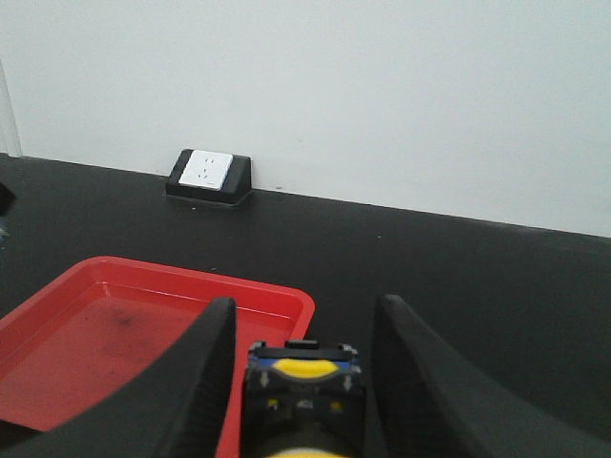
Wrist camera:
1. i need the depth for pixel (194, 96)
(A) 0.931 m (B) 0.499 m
A
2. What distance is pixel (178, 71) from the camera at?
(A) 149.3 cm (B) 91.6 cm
B
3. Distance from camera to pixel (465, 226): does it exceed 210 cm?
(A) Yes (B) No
B
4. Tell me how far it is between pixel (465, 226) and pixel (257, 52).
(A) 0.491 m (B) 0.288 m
A
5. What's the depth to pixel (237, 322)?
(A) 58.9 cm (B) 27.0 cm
A
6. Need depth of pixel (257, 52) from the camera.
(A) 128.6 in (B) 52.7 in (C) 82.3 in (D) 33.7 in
D
